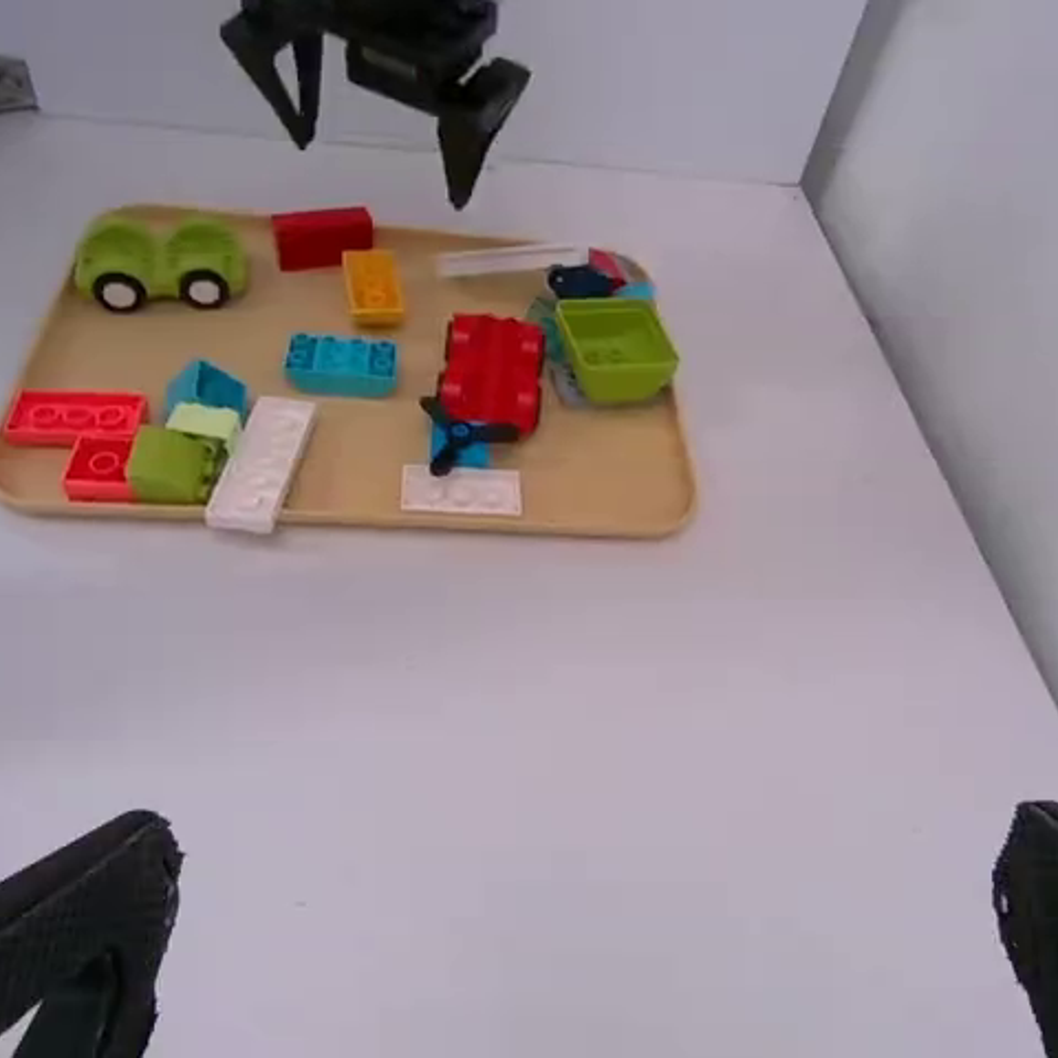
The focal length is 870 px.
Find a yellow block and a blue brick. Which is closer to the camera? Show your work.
Yellow block: pixel (373, 281), depth ≈ 55.8 cm
Blue brick: pixel (329, 364), depth ≈ 50.6 cm
Depths: 50.6 < 55.8
Closer: blue brick
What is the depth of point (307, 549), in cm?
45.0
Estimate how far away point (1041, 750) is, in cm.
45.4
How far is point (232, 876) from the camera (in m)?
0.347
